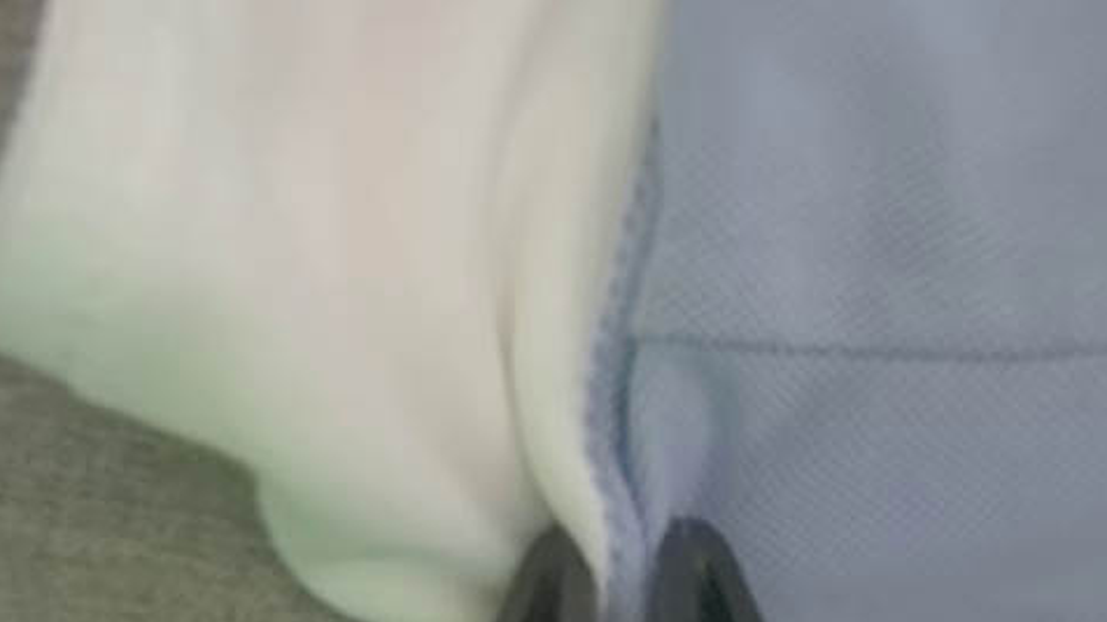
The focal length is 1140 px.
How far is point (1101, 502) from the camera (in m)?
0.10
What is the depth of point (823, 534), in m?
0.10
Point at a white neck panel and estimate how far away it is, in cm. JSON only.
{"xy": [336, 150], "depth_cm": 9.7}
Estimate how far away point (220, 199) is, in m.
0.09
